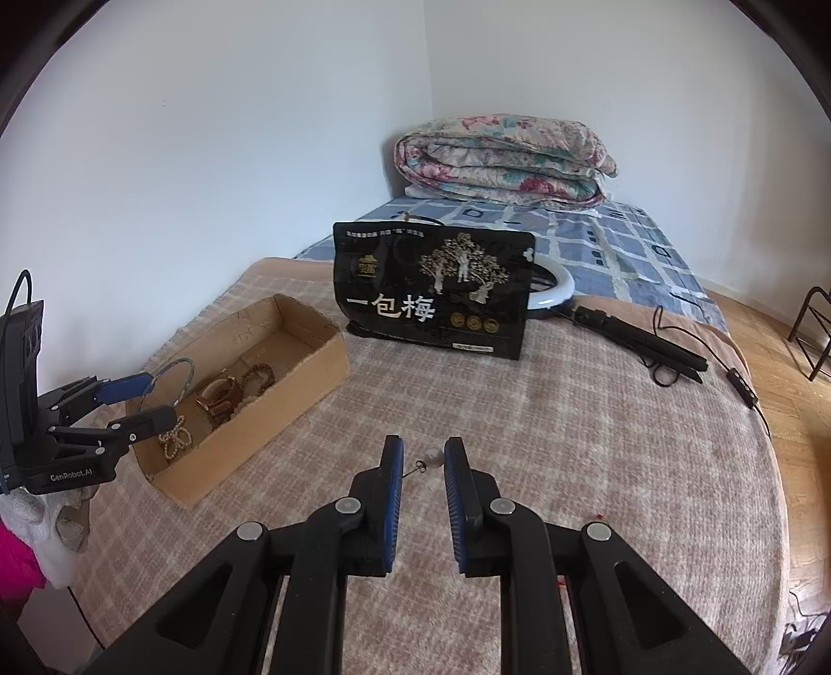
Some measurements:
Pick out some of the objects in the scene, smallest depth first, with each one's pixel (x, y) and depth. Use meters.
- brown bracelet: [220, 398]; 0.345 m
- black snack bag: [465, 288]; 0.346 m
- brown bracelet: [265, 370]; 0.373 m
- cardboard box: [306, 352]; 0.399 m
- white ring light: [564, 289]; 0.441 m

